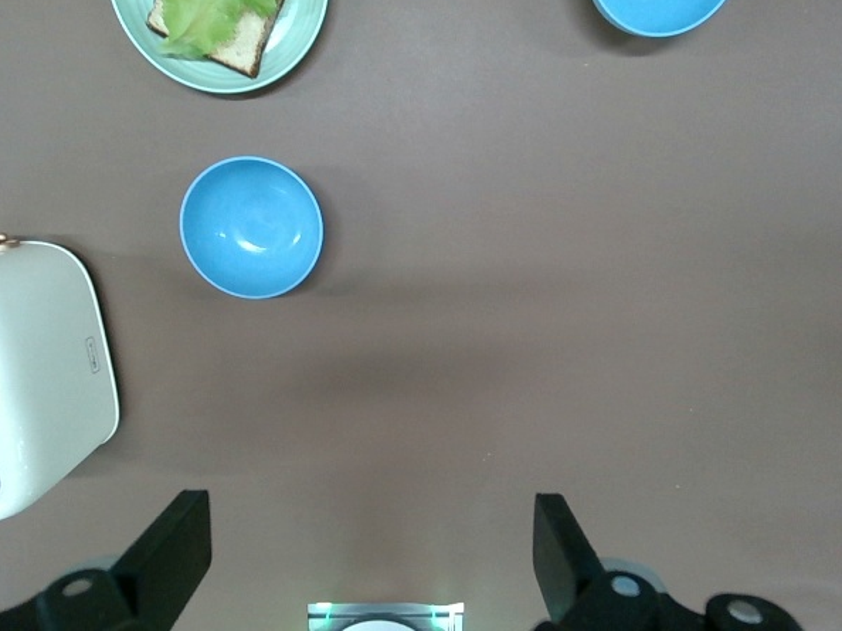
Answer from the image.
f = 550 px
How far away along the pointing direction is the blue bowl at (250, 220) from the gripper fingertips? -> 15.9 in
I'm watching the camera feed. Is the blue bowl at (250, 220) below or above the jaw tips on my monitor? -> Above
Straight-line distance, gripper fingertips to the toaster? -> 17.1 in
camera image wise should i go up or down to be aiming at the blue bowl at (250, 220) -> Up
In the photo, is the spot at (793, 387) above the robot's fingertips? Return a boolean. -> True
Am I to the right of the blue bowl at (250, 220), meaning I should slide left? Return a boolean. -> True
